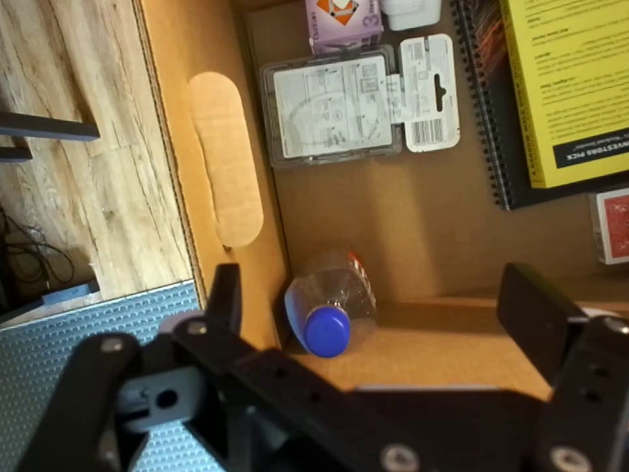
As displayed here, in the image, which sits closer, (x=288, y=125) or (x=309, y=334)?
(x=309, y=334)

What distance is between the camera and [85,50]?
133.0 cm

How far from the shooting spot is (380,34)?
0.410 meters

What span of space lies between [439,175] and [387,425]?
416 mm

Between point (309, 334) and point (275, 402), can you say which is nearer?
point (275, 402)

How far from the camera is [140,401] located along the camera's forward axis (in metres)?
0.109

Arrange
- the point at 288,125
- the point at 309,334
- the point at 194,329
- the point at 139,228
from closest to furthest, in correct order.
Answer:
the point at 194,329
the point at 309,334
the point at 288,125
the point at 139,228

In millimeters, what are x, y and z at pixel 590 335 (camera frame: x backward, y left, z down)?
(-117, -65, 23)

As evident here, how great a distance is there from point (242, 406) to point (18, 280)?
163.8cm

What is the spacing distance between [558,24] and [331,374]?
335 millimetres

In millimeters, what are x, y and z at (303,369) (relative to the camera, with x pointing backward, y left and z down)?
(-93, 2, 26)

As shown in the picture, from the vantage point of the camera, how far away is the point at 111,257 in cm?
141.8

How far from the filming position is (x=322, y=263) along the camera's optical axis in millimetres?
396

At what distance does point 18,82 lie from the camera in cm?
135.9

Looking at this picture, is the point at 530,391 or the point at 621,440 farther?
the point at 530,391

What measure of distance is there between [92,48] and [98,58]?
1.23 inches

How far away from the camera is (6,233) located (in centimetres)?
143.1

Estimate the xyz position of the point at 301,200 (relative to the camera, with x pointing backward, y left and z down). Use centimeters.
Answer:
(-48.2, 1.4, -3.6)

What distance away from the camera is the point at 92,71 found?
133.8 cm

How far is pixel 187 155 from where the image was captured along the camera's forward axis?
25.0cm

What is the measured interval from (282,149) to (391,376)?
239mm

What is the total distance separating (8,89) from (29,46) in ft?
0.463

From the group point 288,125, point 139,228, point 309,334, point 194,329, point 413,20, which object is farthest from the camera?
point 139,228
